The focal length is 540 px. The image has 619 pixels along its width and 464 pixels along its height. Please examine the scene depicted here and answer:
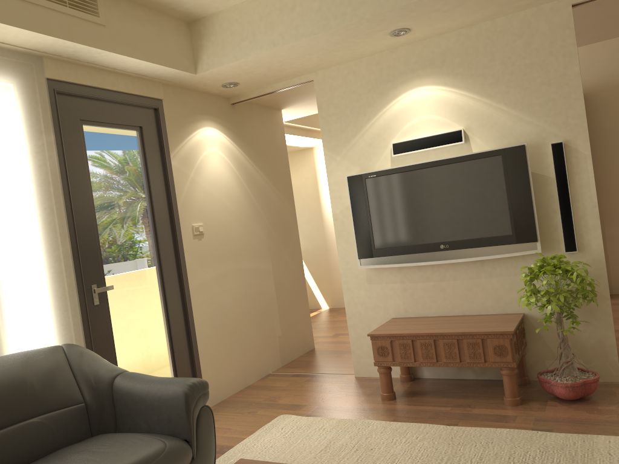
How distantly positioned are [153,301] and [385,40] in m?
2.57

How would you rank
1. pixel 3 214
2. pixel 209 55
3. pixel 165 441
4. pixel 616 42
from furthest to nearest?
pixel 616 42 > pixel 209 55 > pixel 3 214 > pixel 165 441

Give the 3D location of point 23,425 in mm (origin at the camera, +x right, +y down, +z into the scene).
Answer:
(-1330, 899, 2495)

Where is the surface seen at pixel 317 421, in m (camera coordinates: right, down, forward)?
(0.05, 1.29, 3.65)

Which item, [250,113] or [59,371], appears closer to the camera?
[59,371]

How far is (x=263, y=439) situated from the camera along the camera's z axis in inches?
136

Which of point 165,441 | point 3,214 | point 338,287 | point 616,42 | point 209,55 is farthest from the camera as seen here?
point 338,287

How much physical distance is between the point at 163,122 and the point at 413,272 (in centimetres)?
228

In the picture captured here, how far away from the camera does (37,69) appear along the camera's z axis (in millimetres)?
3260

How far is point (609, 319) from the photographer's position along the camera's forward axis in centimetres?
360

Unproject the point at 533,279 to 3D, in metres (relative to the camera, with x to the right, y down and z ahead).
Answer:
(1.44, 0.31, 3.45)

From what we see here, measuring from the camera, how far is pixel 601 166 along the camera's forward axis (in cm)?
639

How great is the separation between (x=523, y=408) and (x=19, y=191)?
3313 millimetres

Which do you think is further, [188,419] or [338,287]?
[338,287]

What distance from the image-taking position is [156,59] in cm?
377

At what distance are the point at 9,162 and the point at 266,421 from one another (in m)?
2.35

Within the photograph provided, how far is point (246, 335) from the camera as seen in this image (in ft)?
15.7

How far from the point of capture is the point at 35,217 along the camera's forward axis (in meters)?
3.14

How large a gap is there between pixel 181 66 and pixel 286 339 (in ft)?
9.08

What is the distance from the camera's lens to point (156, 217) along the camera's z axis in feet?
13.2

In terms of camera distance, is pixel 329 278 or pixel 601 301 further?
pixel 329 278

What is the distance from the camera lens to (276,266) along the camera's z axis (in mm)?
5346

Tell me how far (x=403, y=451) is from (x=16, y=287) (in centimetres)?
235
